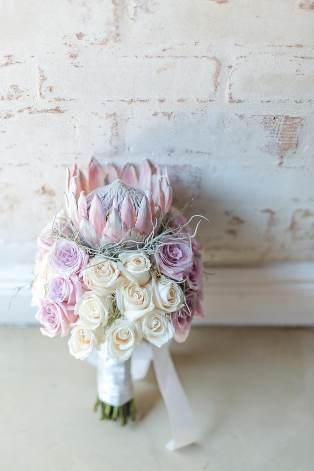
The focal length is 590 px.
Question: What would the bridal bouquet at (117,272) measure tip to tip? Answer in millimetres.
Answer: 316 mm.

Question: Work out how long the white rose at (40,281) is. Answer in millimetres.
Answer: 68 mm.

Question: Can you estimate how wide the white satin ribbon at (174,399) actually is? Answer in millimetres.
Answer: 31 mm.

